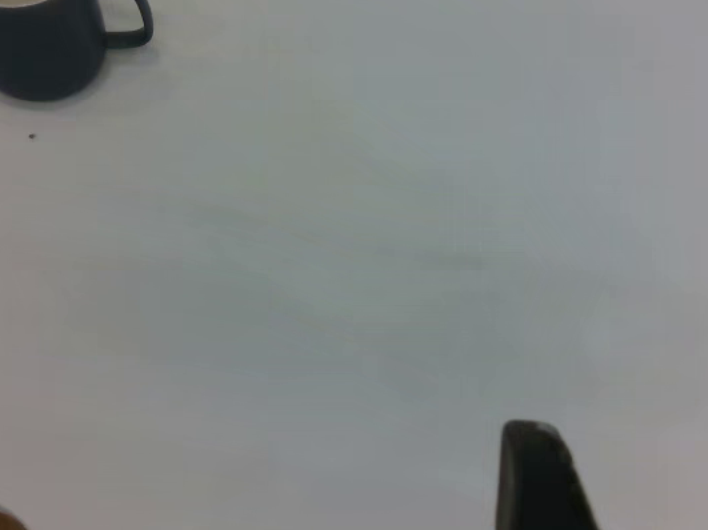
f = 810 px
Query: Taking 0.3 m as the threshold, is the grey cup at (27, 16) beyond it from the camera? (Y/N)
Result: Y
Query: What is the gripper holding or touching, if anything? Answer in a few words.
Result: Nothing visible
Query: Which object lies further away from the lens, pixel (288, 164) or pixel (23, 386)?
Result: Pixel (288, 164) is deeper.
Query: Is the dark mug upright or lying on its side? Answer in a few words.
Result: Upright
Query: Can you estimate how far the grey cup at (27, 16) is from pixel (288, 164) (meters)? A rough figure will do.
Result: 0.19 m or so.
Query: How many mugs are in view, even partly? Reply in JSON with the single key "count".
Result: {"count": 1}
